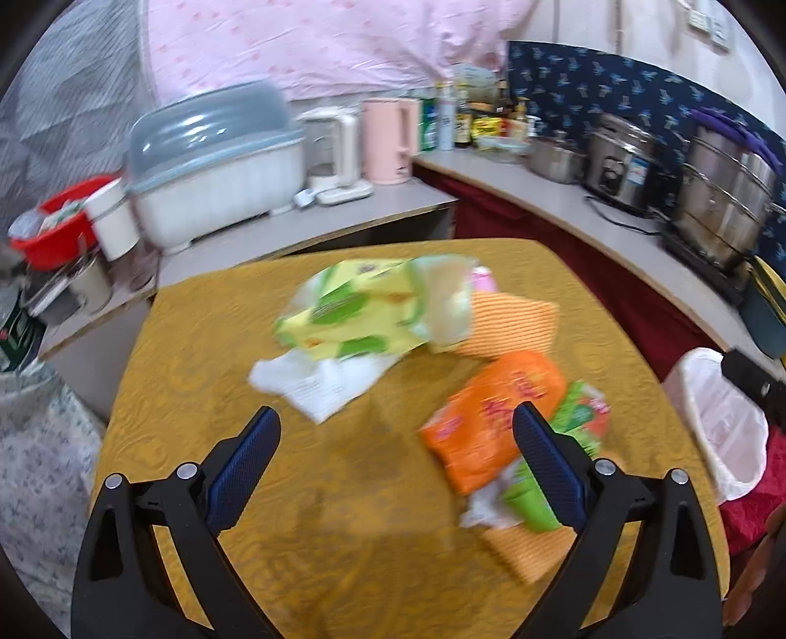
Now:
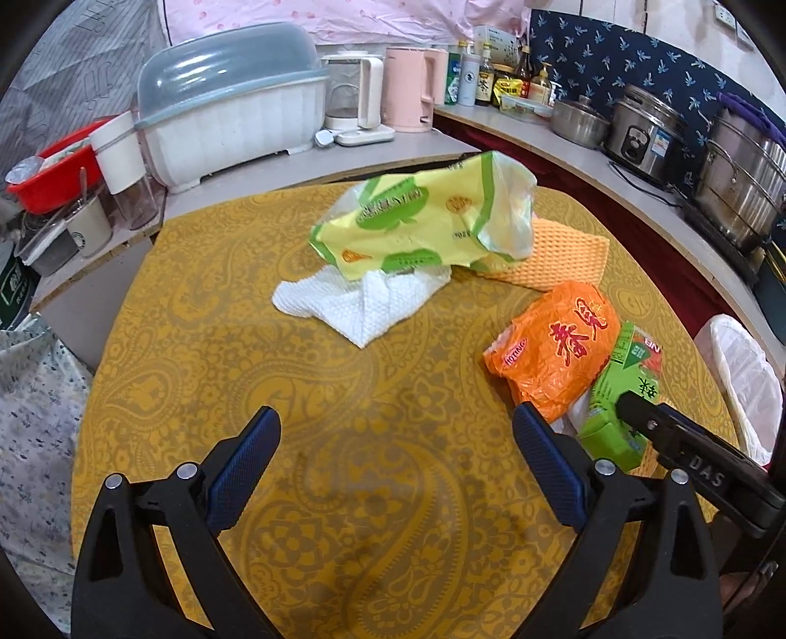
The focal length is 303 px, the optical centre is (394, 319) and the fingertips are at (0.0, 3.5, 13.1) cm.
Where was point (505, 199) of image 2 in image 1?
[439, 293]
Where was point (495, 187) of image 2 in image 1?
[428, 284]
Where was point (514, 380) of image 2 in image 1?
[447, 452]
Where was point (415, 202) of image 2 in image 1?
[357, 301]
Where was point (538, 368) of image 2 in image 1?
[469, 441]
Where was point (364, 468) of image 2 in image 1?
[322, 519]
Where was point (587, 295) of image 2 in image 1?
[527, 366]
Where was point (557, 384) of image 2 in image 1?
[485, 455]
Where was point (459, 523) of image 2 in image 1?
[397, 565]
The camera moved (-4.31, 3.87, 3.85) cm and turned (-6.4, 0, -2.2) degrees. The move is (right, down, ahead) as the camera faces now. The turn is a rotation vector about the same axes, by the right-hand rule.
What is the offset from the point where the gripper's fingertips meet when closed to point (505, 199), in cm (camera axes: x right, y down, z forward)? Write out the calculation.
Same point in image 1: (439, 293)
Lens distortion: too large to triangulate
Estimated depth ≈ 18.5 cm
Right of the camera ≈ 7.6 cm
Down from the camera ≈ -8.1 cm
Offset = (right, down, depth) - fingertips = (7.6, -8.1, 18.5) - (0.0, 3.5, 13.1) = (7.6, -11.6, 5.4) cm
Between the fingers? no
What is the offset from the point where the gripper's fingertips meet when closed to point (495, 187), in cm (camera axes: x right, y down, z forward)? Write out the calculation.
Same point in image 1: (428, 284)
Lens distortion: too large to triangulate
Estimated depth ≈ 17.5 cm
Right of the camera ≈ 6.6 cm
Down from the camera ≈ -8.5 cm
Offset = (right, down, depth) - fingertips = (6.6, -8.5, 17.5) - (0.0, 3.5, 13.1) = (6.6, -12.0, 4.4) cm
Between the fingers? no
